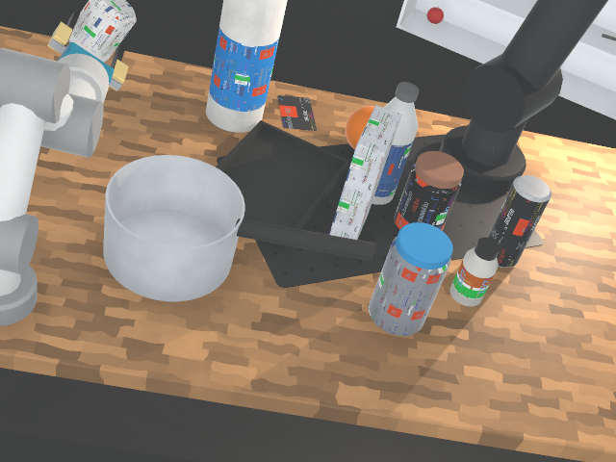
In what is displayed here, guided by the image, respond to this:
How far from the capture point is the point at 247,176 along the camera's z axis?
1330mm

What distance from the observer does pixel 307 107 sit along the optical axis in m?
1.491

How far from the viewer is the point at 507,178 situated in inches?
55.33

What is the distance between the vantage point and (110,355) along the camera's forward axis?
1058 millimetres

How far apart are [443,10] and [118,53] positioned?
2472 mm

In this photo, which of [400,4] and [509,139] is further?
[400,4]

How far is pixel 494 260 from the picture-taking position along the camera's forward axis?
46.97 inches

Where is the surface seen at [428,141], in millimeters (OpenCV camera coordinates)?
(195, -145, 1491)

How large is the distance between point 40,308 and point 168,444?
953 mm

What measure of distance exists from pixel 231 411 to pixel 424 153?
1002 millimetres

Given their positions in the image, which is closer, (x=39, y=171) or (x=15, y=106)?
(x=15, y=106)

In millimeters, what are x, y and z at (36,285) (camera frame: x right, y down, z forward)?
(-315, 63, 1069)

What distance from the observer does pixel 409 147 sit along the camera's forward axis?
4.237 feet

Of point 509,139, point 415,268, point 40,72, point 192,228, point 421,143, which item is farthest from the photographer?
point 421,143

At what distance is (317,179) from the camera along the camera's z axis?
1357 mm

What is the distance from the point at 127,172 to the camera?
116.3cm

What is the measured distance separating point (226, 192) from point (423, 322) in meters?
0.301
